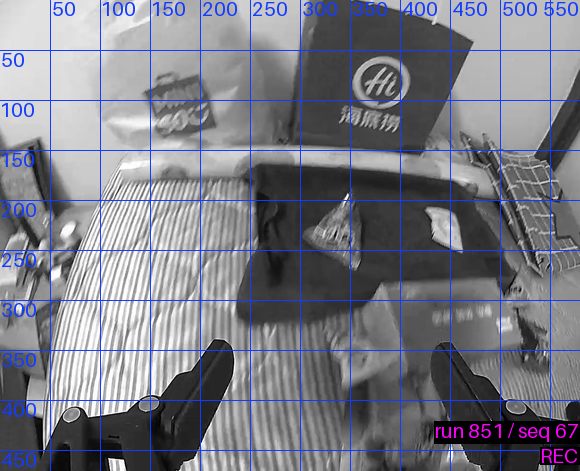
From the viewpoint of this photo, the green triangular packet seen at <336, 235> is 32.9 centimetres away.
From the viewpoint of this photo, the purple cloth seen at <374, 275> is 32.9 centimetres away.
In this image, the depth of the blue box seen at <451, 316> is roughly 23.5 centimetres.
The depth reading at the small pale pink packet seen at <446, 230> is 38.0 centimetres.
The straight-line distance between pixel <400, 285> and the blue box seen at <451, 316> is 5.8 centimetres.
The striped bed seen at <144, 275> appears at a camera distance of 30.4 centimetres.
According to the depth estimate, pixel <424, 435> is 16.1 centimetres from the camera.
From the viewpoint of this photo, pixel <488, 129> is 56.0 centimetres away.
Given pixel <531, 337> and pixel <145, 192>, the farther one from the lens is pixel <145, 192>.
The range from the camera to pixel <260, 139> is 43.4 centimetres.
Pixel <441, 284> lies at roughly 26.2 centimetres from the camera.
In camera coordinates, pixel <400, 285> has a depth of 25.7 centimetres.
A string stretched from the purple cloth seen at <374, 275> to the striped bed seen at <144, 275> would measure 26.5 centimetres.
